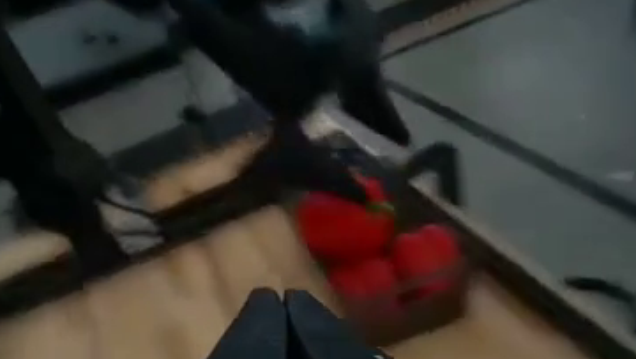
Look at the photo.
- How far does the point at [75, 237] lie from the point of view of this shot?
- ~0.7 m
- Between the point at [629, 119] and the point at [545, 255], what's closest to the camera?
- the point at [545, 255]
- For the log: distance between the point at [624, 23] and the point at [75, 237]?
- ~3.1 m
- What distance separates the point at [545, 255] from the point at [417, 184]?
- ~1.3 m
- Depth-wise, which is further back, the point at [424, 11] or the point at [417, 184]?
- the point at [424, 11]
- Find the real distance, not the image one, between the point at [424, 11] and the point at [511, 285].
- ~3.5 m
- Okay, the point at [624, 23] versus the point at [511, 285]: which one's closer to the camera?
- the point at [511, 285]
